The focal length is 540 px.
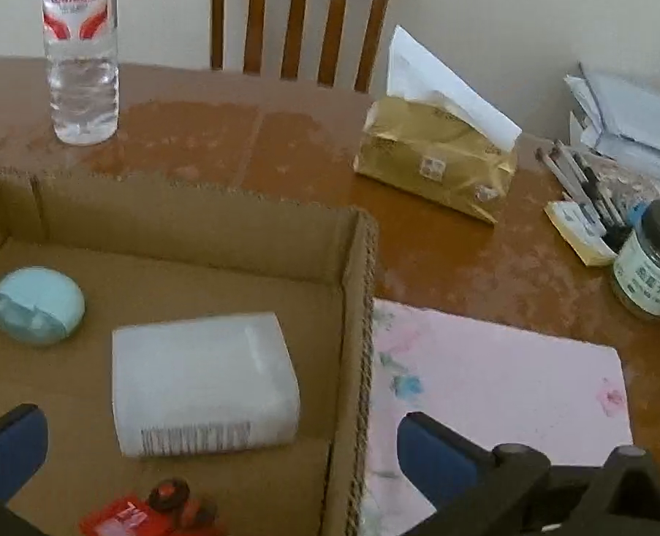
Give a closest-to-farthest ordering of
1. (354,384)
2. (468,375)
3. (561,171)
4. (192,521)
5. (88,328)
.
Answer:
(192,521), (354,384), (88,328), (468,375), (561,171)

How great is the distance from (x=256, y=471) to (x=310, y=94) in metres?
0.42

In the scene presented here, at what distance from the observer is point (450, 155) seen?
1.394 ft

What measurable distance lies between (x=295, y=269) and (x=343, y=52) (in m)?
0.91

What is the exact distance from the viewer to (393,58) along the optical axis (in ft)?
1.39

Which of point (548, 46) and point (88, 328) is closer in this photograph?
point (88, 328)

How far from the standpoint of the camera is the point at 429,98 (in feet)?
1.39

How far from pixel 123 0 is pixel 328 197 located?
38.62 inches

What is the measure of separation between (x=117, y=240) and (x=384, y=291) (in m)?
0.18

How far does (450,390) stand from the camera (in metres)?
0.33

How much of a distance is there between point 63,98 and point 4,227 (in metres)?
0.14

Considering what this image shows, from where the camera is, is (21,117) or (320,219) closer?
(320,219)

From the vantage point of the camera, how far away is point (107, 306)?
309 millimetres

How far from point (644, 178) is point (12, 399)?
2.139 feet

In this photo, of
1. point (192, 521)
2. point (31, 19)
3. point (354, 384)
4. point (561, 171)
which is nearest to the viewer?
point (192, 521)

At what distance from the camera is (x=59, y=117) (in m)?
0.42

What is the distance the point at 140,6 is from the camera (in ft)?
3.62

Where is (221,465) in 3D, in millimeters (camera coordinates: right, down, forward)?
(-50, 96, 247)

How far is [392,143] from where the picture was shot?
17.06 inches

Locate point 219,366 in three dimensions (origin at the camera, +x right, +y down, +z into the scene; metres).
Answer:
(-0.050, 0.045, 0.241)

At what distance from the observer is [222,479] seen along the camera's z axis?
24.3cm

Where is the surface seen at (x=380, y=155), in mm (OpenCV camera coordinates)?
(43, -93, 444)

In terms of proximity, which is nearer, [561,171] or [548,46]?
[561,171]
